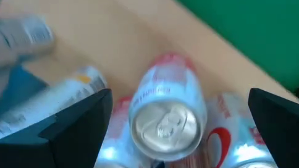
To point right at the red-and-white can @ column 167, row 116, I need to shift 0.4 inches left and 1.3 inches down.
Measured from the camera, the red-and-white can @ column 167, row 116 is 5.9 inches away.
